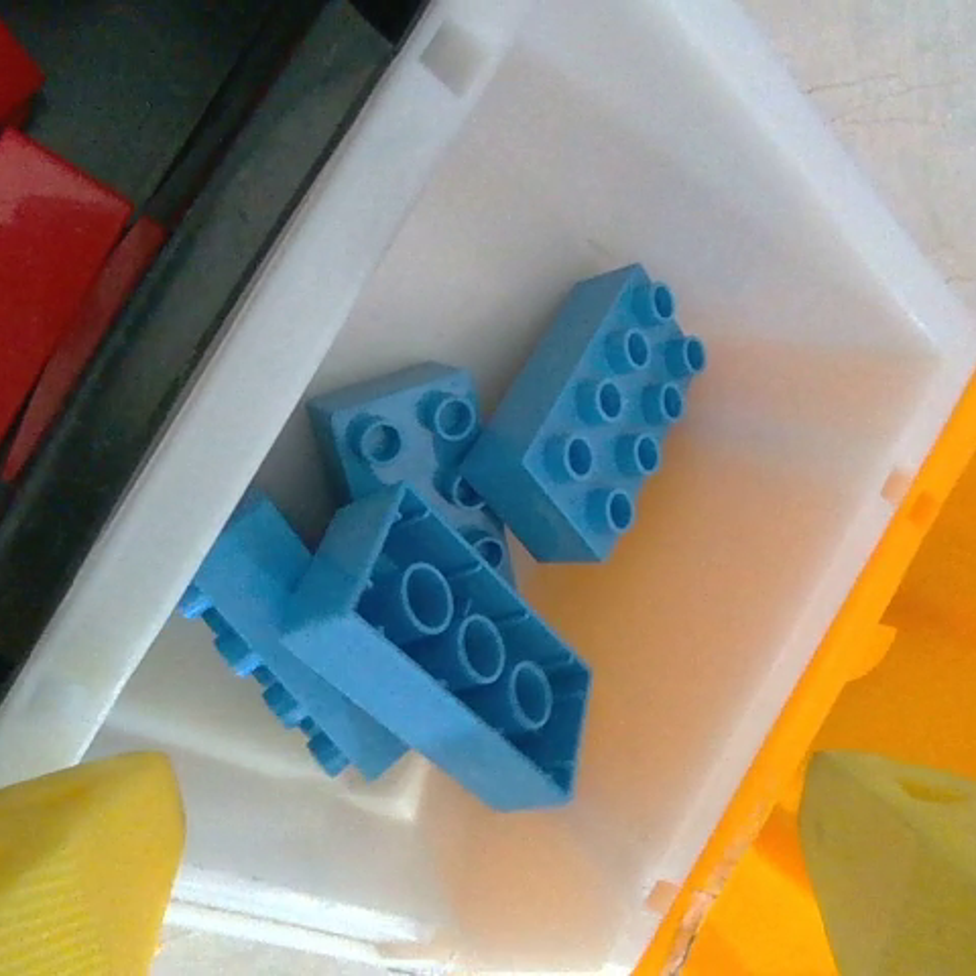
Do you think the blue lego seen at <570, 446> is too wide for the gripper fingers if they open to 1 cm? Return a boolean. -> True
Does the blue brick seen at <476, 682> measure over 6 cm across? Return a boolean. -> False
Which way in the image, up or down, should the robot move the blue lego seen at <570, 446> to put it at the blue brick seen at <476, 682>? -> Down.
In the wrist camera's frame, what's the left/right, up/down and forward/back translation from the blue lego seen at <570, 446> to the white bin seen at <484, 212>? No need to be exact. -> Left: 2 cm / up: 5 cm / forward: 2 cm.
